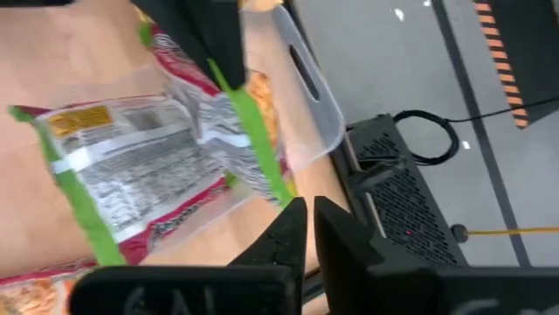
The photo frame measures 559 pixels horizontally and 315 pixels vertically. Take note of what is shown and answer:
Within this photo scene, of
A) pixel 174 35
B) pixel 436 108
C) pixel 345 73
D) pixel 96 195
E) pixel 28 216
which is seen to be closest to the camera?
pixel 174 35

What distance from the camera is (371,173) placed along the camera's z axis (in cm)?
30.4

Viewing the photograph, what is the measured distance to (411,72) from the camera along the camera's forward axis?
4.367 ft

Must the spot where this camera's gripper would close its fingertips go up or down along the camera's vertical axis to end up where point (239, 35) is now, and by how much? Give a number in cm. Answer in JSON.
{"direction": "up", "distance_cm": 7.2}

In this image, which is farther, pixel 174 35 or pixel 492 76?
pixel 492 76

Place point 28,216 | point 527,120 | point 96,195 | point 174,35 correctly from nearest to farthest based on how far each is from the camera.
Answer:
point 174,35 < point 96,195 < point 28,216 < point 527,120

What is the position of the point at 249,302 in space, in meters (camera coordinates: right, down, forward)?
(-0.004, 0.018, 0.036)

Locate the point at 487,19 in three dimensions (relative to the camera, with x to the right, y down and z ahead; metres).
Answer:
(1.067, -0.722, 1.438)

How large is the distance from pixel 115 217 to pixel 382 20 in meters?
1.430

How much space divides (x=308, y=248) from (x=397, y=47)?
1.287 meters

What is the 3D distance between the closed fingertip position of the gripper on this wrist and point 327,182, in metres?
0.218

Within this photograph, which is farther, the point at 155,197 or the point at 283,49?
the point at 283,49

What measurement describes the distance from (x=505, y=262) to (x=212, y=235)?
1.752 meters

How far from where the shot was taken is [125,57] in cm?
27.4

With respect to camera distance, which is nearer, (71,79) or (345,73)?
(71,79)

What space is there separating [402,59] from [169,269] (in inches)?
58.80

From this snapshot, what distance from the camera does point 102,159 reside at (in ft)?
0.576

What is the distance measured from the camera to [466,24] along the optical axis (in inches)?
55.57

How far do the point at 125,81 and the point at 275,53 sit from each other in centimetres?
15.5

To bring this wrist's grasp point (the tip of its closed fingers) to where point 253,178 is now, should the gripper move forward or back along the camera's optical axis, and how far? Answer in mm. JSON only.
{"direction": "forward", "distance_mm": 58}

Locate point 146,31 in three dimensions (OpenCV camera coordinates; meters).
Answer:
(-0.132, -0.127, 0.276)

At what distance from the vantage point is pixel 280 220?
0.267 ft

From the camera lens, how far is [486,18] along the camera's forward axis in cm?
143.7

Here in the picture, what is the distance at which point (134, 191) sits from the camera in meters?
0.183

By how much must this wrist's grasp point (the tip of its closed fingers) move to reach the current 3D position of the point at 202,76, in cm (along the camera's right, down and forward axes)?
(-4.7, -5.8, 2.4)

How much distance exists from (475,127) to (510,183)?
363 millimetres

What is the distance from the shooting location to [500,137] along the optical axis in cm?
145.2
